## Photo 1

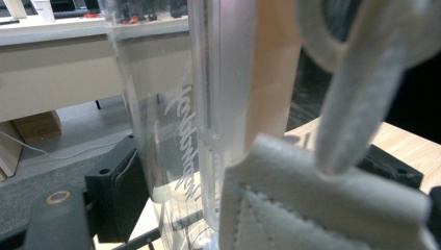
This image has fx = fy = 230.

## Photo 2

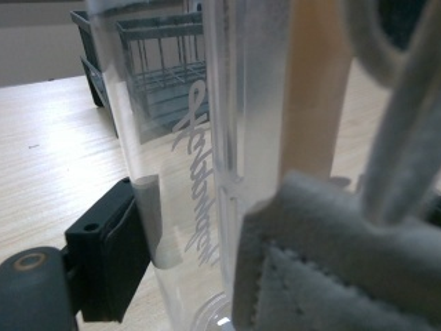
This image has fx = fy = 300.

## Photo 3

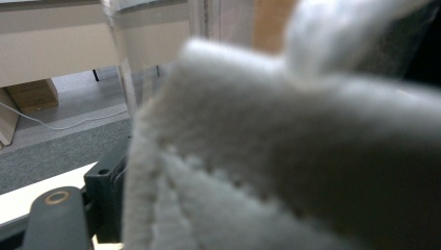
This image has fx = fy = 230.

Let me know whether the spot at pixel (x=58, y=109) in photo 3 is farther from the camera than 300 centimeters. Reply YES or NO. NO
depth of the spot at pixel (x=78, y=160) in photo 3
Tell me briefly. 116.0 centimeters or so.
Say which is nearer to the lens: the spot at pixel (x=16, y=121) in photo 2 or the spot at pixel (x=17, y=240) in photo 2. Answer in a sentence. That would be the spot at pixel (x=17, y=240) in photo 2.
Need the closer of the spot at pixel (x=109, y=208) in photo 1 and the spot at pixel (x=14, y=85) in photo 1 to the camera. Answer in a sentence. That would be the spot at pixel (x=109, y=208) in photo 1.
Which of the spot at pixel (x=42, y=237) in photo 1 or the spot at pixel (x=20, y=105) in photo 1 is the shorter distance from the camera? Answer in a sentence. The spot at pixel (x=42, y=237) in photo 1 is nearer.
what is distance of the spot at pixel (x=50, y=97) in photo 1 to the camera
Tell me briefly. Close to 122.2 centimeters.
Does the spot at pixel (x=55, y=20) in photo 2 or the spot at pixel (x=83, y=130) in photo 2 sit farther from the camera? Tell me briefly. Farther: the spot at pixel (x=55, y=20) in photo 2
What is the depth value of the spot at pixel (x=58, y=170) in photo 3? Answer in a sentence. It's 111.2 centimeters away.
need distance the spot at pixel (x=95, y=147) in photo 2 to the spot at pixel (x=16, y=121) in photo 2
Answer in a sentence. The distance is about 11.9 centimeters.
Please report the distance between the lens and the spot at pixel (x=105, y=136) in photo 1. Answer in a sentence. It's roughly 158.0 centimeters from the lens.
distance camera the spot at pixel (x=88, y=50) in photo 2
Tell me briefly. Looks like 30.6 centimeters.
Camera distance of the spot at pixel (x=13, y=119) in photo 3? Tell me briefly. Maybe 135.7 centimeters.
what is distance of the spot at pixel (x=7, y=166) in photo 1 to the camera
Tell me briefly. Roughly 125.5 centimeters from the viewpoint.
